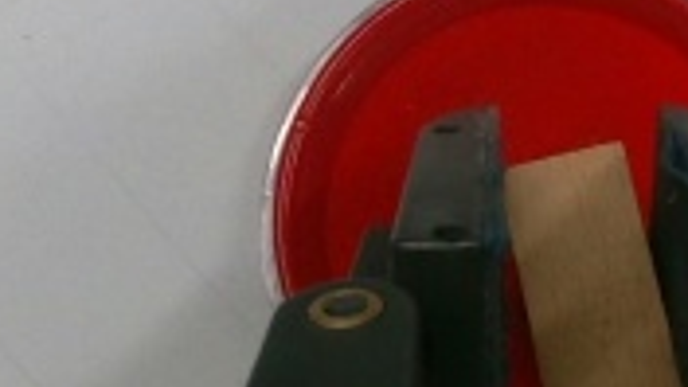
straight-line distance the brown strip @ (596, 314) to the spot at (162, 345) (cm): 7.2
the brown strip @ (596, 314) distance from lens (cm): 9.7
the spot at (162, 345) camera range (cm): 14.0
real distance the spot at (557, 68) to the spot at (271, 134) (cm): 4.8
